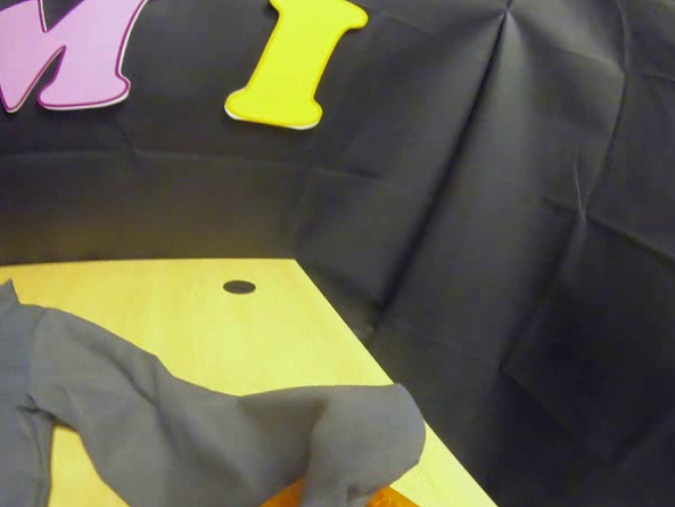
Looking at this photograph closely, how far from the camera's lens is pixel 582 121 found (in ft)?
1.569

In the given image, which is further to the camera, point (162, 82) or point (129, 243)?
point (129, 243)

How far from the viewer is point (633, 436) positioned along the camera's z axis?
361 mm

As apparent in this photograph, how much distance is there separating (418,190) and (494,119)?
0.225m

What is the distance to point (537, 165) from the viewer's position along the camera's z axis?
547 millimetres

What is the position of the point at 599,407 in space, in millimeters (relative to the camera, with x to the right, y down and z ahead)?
(427, 252, 427)

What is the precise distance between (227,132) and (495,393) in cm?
70.0

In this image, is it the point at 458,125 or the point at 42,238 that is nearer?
the point at 42,238

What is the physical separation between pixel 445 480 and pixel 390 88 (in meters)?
0.661

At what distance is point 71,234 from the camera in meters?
0.514

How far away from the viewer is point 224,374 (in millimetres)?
359

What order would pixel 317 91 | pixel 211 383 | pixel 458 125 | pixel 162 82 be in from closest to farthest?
1. pixel 211 383
2. pixel 162 82
3. pixel 317 91
4. pixel 458 125

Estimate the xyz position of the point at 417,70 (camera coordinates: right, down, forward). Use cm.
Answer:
(14.3, -39.6, 59.3)

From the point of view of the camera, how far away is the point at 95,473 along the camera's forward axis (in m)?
0.183

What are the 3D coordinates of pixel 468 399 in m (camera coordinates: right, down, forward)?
(0.262, 0.315, 0.632)

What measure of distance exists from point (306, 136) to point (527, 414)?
0.680 meters

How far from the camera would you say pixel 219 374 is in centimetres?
35.7

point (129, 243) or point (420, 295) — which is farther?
point (420, 295)

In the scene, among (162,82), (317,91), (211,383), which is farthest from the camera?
(317,91)

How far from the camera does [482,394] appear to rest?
2.016ft

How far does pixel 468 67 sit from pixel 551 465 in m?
0.875

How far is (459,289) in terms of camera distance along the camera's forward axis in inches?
25.64

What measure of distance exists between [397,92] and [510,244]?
365 mm
